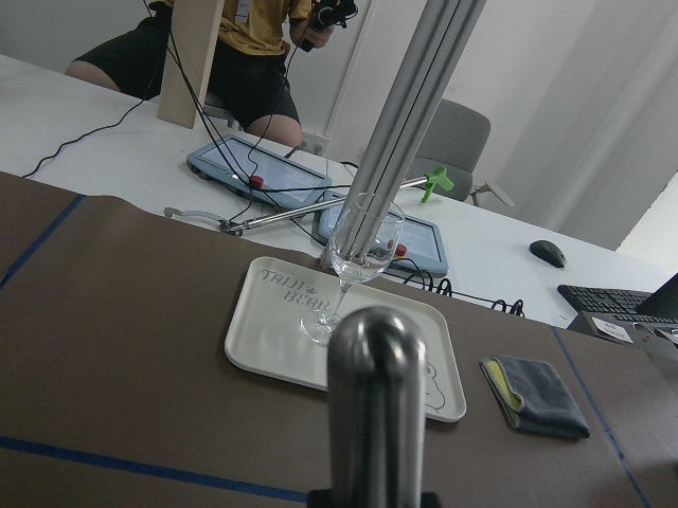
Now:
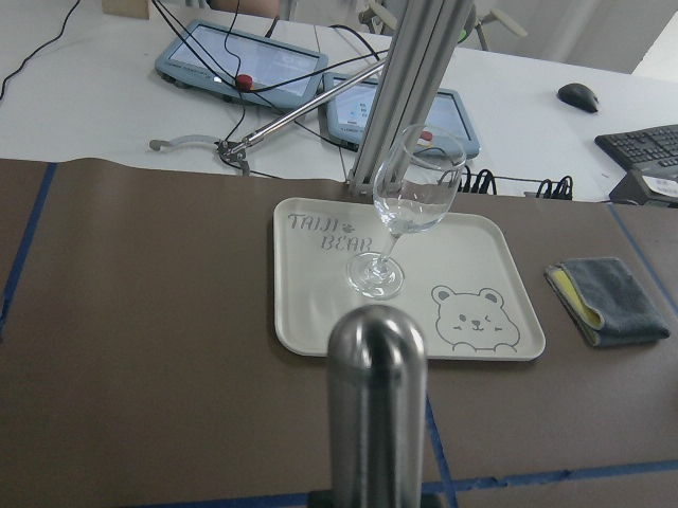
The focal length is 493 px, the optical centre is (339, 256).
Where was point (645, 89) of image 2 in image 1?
[612, 260]
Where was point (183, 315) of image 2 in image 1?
[150, 319]
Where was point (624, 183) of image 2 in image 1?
[576, 322]
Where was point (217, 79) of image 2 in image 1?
[235, 176]
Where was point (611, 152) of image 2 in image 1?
[570, 299]
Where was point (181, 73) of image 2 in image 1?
[206, 167]
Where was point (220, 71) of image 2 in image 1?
[239, 171]
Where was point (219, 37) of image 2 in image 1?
[245, 149]
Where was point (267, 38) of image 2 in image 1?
[285, 158]
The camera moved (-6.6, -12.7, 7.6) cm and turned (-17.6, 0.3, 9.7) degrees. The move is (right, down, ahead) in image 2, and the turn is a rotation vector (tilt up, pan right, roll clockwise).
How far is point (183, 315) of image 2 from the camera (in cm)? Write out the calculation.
In image 1: (150, 319)
Lens distortion: small
Corrected for the turn = (150, 319) rotated by (17.6, -0.3, -9.7) degrees = (148, 199)
Disparity in y = 199 − 315 = -116 px
Pixels from centre = 199 − 256 = -57 px
Depth = (focal length × move down − pixels from centre × move ahead) ÷ disparity = (493 × (-12.7) − (-57) × 7.6) ÷ (-116) = (-6261.1 − (-433.2)) ÷ (-116) = -5827.9 ÷ (-116) = 50.2 cm
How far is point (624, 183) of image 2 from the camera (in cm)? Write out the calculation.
In image 1: (576, 322)
Lens distortion: small
Corrected for the turn = (576, 322) rotated by (17.6, -0.3, -9.7) degrees = (572, 128)
Disparity in y = 128 − 183 = -55 px
Pixels from centre = 128 − 256 = -128 px
Depth = (focal length × move down − pixels from centre × move ahead) ÷ disparity = (493 × (-12.7) − (-128) × 7.6) ÷ (-55) = (-6261.1 − (-972.8)) ÷ (-55) = -5288.3 ÷ (-55) = 96.2 cm
